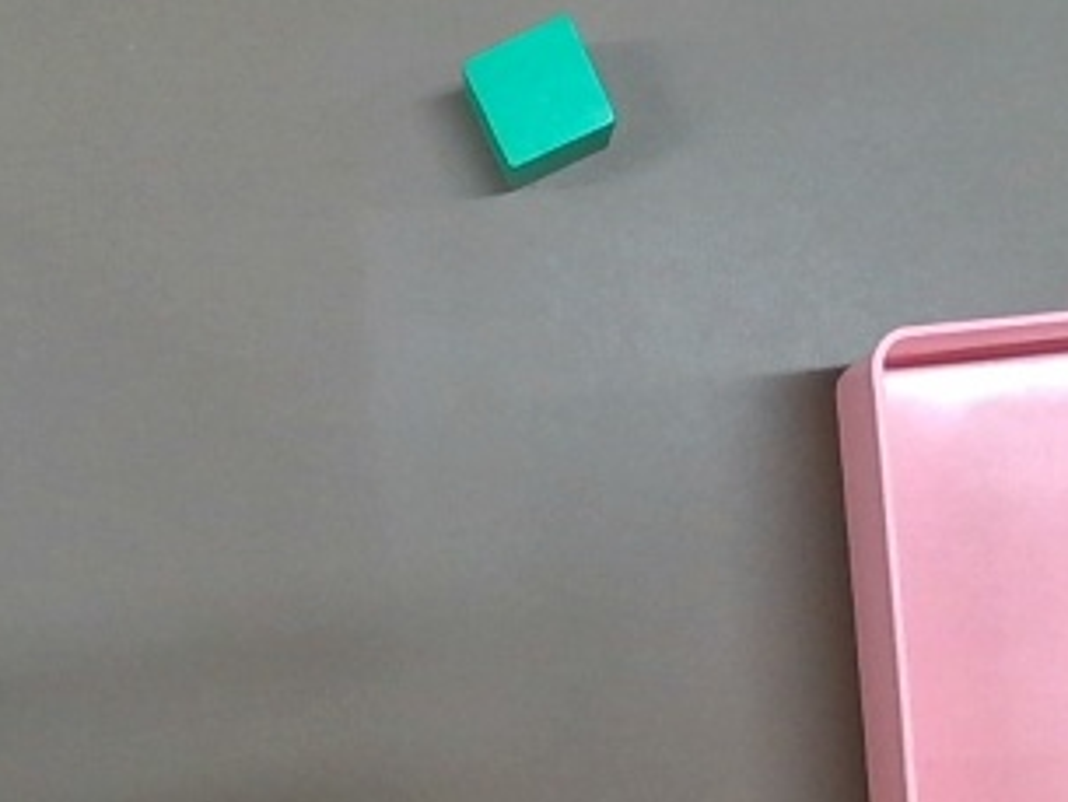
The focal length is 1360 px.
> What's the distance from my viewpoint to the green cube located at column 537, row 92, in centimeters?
55.9
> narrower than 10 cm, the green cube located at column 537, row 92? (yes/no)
yes
